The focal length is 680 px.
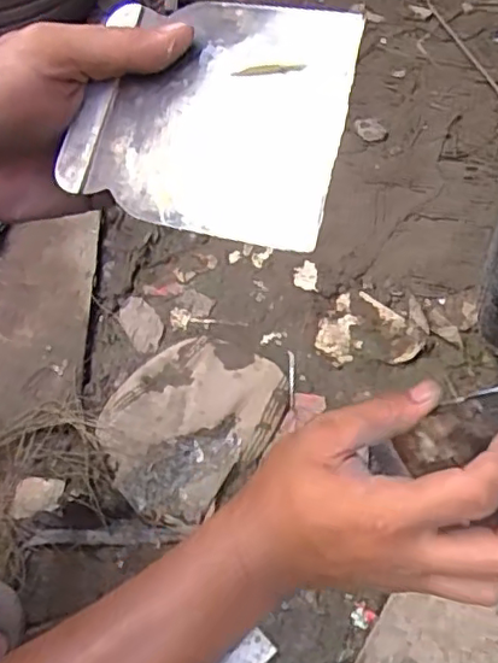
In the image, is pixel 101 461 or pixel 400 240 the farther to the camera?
pixel 400 240

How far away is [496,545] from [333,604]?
0.407m

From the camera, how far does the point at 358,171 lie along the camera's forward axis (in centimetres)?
112.4

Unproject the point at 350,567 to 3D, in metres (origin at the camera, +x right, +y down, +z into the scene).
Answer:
(0.050, 0.115, 0.343)

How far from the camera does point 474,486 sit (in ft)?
1.019

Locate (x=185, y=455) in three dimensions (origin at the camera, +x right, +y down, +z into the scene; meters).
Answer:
(-0.072, 0.139, 0.789)

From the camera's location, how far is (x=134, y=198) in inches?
11.40

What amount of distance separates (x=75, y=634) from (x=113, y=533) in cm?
38.5

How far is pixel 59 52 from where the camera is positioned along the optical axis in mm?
281

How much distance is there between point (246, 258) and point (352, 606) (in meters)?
0.480

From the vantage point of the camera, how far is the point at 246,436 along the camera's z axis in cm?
80.0

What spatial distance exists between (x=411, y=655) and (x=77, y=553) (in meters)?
0.341

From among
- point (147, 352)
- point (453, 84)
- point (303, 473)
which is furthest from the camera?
point (453, 84)

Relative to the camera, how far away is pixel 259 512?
0.353m

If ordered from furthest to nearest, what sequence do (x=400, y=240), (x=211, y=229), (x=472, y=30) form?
(x=472, y=30) > (x=400, y=240) > (x=211, y=229)

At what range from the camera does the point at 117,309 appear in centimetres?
92.3

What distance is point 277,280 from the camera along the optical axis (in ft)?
3.123

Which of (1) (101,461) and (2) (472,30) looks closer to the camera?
(1) (101,461)

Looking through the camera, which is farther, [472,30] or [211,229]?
[472,30]

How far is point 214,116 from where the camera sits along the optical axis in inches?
11.66

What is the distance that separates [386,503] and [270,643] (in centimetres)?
40.2

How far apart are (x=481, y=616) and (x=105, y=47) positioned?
60.8cm

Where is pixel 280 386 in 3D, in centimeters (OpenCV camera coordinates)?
(3.8, 6.5, 82.7)
